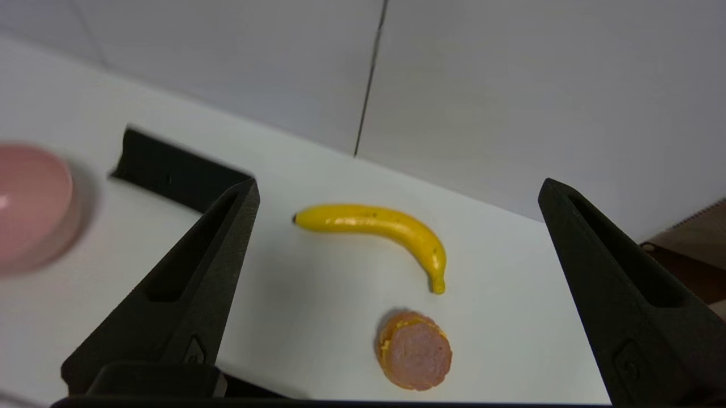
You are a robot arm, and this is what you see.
Query: quick q: the point at 35,18 under 30 inches from the cam? (Y/N)
Result: Y
Query: The banana at 375,225: more than 10 inches from the lens or not? (Y/N)
Result: Y
Query: Camera-to-point at 307,274 range?
Result: 17 inches
Query: need distance the banana at 375,225 to the point at 139,321
Result: 15 inches
Query: What distance is the point at 601,140 from the camera at?
Result: 15 inches
Query: Distance, the point at 35,18 to the point at 446,173?
Result: 25 inches
